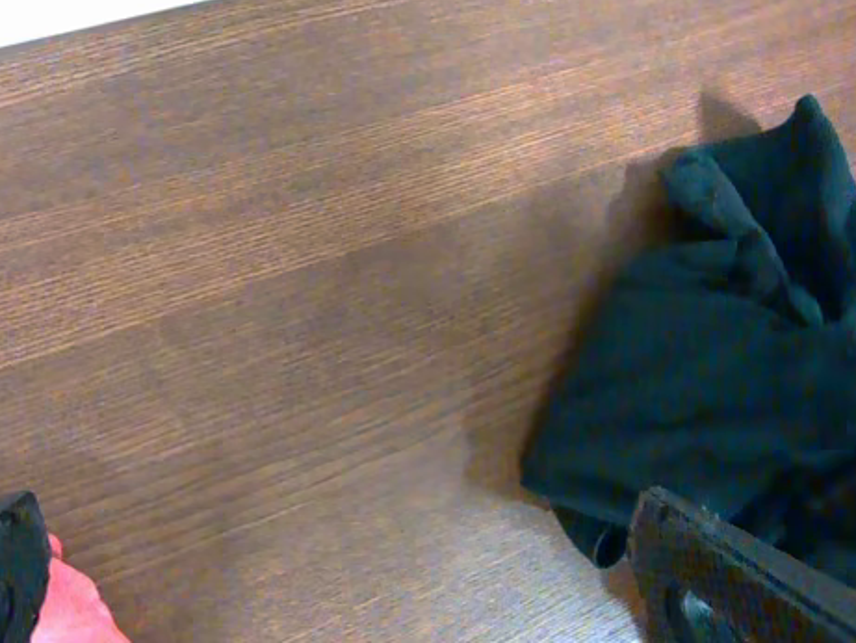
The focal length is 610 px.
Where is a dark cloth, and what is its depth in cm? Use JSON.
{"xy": [752, 361], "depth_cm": 27.4}
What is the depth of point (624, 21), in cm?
35.0
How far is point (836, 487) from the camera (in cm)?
22.9
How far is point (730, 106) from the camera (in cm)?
35.5
